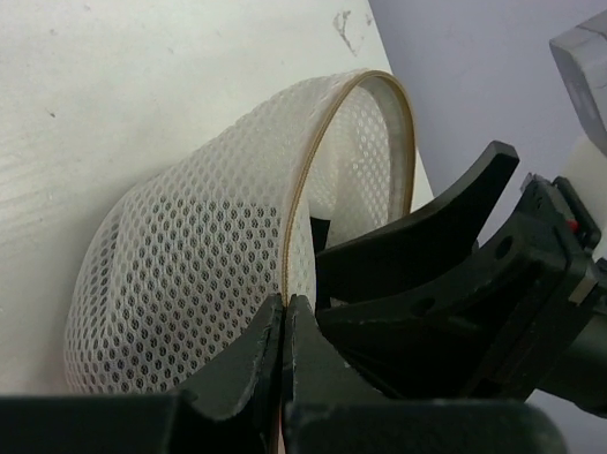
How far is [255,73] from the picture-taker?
1.083 feet

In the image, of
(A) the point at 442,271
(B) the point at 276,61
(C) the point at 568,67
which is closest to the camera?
(C) the point at 568,67

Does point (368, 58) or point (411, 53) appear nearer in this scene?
point (368, 58)

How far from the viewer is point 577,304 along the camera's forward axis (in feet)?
0.420

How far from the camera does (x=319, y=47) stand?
1.343 ft

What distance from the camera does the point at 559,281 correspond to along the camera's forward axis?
0.124 metres

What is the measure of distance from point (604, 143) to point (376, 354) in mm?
103

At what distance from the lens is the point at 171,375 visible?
168 mm

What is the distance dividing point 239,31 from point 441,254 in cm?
22.2

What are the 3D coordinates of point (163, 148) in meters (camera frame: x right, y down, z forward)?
(-0.078, -0.044, 0.254)

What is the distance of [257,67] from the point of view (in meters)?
0.332

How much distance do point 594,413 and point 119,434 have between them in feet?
0.625

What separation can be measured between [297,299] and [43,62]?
0.168 meters

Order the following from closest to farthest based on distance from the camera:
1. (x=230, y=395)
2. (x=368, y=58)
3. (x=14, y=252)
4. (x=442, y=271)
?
(x=230, y=395), (x=14, y=252), (x=442, y=271), (x=368, y=58)

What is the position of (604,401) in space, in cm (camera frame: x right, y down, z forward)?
(10.9, 6.4, 15.8)

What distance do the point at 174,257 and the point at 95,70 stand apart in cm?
12.5

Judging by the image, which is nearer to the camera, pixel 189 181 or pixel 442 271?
pixel 189 181

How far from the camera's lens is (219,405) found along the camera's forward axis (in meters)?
0.067

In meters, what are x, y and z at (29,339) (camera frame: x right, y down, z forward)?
(-0.111, 0.046, 0.185)

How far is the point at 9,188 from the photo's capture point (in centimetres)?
18.9

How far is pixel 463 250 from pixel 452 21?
42.9cm

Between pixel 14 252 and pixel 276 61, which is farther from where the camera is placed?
pixel 276 61

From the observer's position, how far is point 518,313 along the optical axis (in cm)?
13.2
